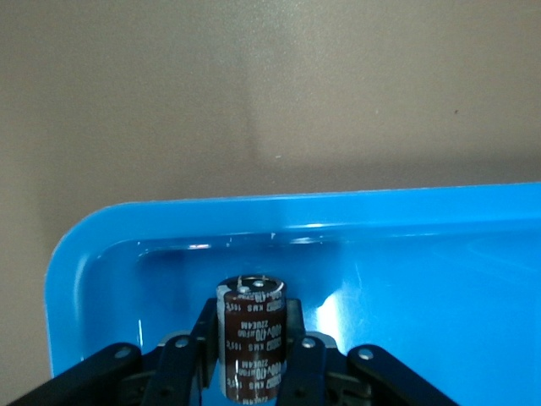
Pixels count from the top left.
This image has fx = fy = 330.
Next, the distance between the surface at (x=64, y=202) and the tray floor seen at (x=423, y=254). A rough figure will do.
approx. 0.17m
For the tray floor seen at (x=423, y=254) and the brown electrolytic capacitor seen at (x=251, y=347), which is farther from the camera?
the tray floor
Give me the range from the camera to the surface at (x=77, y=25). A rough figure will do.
approx. 0.15m
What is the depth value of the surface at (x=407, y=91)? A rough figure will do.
approx. 0.16m
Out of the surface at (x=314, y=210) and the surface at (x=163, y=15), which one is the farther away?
the surface at (x=163, y=15)
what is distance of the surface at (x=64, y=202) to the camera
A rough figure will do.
approx. 0.15m
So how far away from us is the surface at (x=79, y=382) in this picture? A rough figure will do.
approx. 0.10m
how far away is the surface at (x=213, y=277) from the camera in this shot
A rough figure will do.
approx. 0.16m
